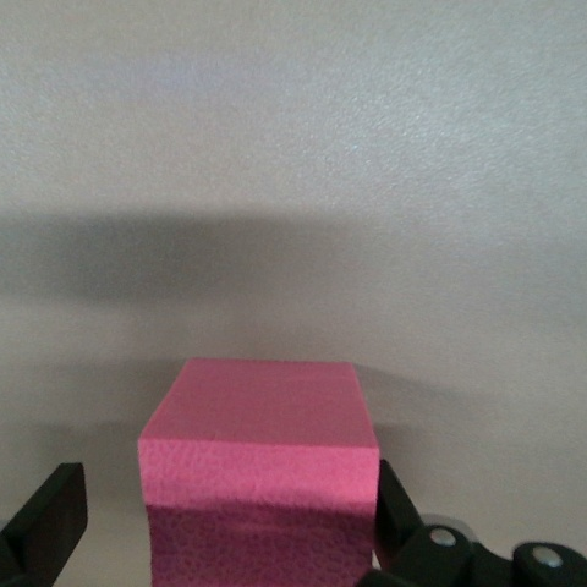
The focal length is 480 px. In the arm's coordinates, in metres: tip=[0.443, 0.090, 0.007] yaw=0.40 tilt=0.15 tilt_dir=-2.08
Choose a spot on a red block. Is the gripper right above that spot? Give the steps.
Red block: pixel (258, 470)
Spot straight below the gripper: (226, 467)
Gap right in the image ≈ 0.016 m
Gap up in the image ≈ 0.027 m
Image right, in the arm's axes = (cos(yaw), sin(yaw)) = (cos(0.40), sin(0.40)) = (0.921, 0.389)
Image up, in the arm's axes = (-sin(yaw), cos(yaw)) = (-0.389, 0.921)
Move = gap right × image right + gap up × image up = 0.016 × (0.921, 0.389) + 0.027 × (-0.389, 0.921) = (0.004, 0.031) m
Goal = tip + move = (0.443, 0.090) + (0.004, 0.031) = (0.447, 0.121) m
Length of the move = √(0.004² + 0.031²) = 0.031 m
Lined up (within 0.02 m)? 0.031 ≥ 0.02, so no
